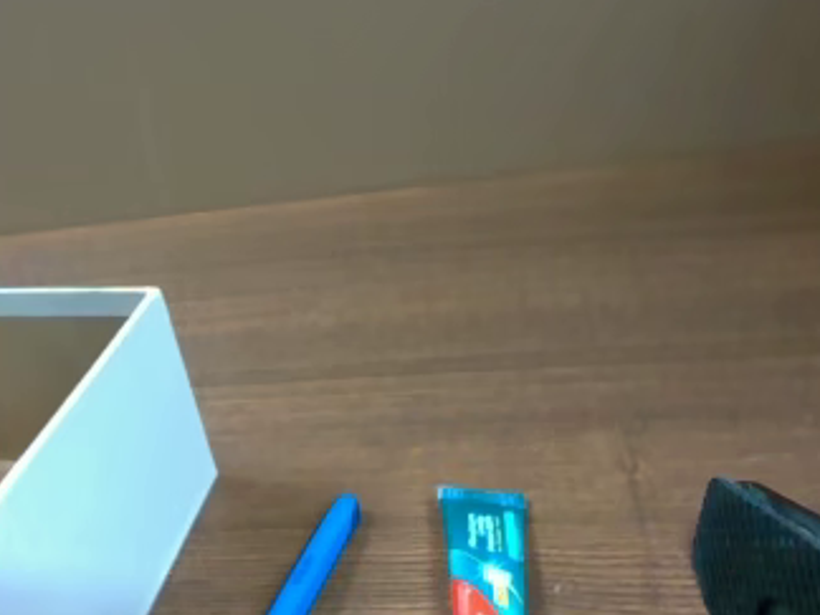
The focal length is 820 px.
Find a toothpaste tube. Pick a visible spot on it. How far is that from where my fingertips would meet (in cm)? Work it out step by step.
Where the fingertips would meet: at (322, 513), depth: about 9.5 cm
Toothpaste tube: at (487, 515), depth: about 31.7 cm
Ahead = object depth - fingertip depth = 31.7 - 9.5 = 22.2 cm
Right of the fingertips: about 6.3 cm
Down from the fingertips: about 8.3 cm
Straight-line distance = sqrt(ahead^2 + right^2 + down^2) = sqrt(22.2^2 + 6.3^2 + 8.3^2) = 24.5 cm
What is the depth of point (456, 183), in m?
0.61
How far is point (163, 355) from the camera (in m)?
0.33
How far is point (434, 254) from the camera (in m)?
0.53
